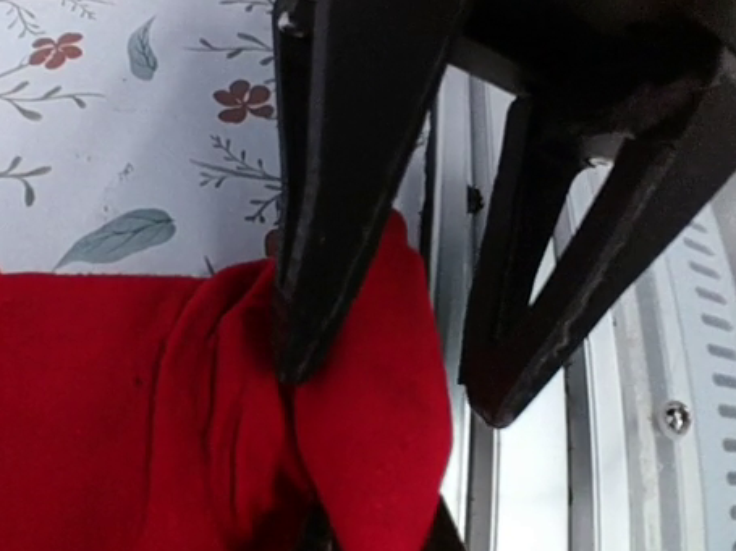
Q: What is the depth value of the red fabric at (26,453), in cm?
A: 8.6
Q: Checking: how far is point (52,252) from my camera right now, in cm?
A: 11.3
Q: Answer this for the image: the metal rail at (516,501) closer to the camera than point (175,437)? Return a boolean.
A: False
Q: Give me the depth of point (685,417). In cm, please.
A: 13.6
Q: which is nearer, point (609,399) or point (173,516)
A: point (173,516)
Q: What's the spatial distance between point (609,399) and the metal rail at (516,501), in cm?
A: 4.2
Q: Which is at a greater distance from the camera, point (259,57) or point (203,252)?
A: point (259,57)
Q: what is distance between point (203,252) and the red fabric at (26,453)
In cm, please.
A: 6.1
